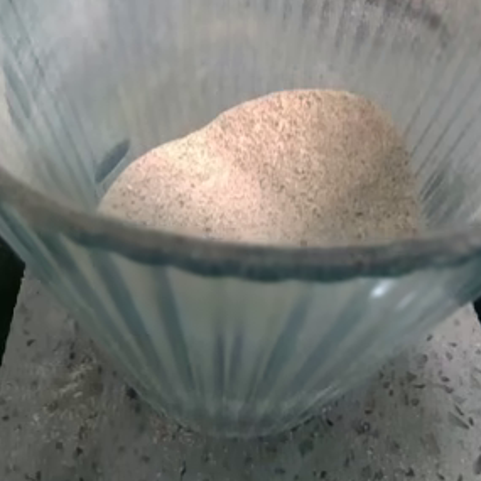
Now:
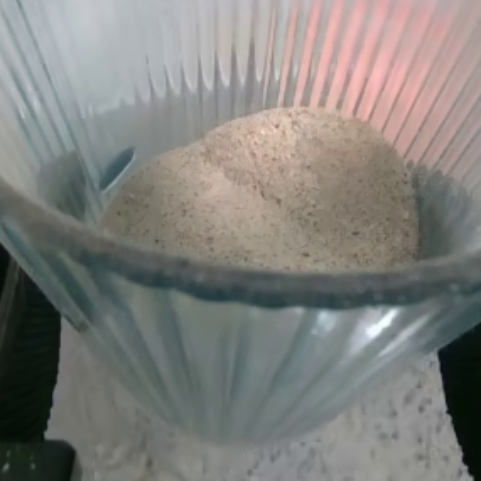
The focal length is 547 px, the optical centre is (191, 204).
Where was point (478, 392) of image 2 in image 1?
on the gripper
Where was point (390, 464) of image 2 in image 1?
out of view
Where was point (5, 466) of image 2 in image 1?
on the gripper
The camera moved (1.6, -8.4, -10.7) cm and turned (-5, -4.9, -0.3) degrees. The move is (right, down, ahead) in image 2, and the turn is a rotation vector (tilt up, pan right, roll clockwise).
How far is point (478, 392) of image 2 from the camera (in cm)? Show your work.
Match in image 1: it moves with the camera, so can't triangulate
Depth by eye: about 8.8 cm
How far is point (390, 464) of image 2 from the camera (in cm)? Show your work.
Match in image 1: out of view, so can't triangulate
Depth by eye: about 23.8 cm
